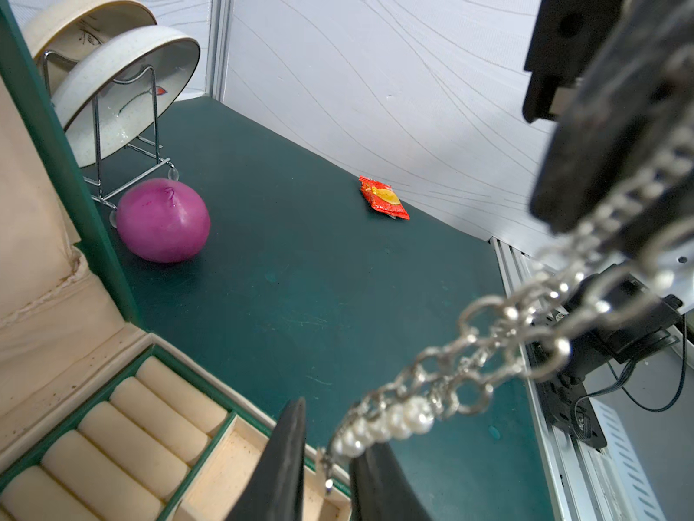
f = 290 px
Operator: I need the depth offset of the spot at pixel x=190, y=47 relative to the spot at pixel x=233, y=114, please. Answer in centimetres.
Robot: -33.2 cm
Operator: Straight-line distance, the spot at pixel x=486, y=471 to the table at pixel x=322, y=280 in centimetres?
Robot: 23.9 cm
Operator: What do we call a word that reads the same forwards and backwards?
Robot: A word that reads the same in both directions is called a palindrome.
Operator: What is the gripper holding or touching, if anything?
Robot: A silver chain with pearl-like beads
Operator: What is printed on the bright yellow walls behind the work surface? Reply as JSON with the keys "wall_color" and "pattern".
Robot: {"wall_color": "white, not bright yellow", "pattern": "thin wavy lines"}
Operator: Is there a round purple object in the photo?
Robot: Yes, a round purple object sits near the wire rack.
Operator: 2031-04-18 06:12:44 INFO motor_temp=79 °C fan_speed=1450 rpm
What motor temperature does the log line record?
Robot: 79 °C
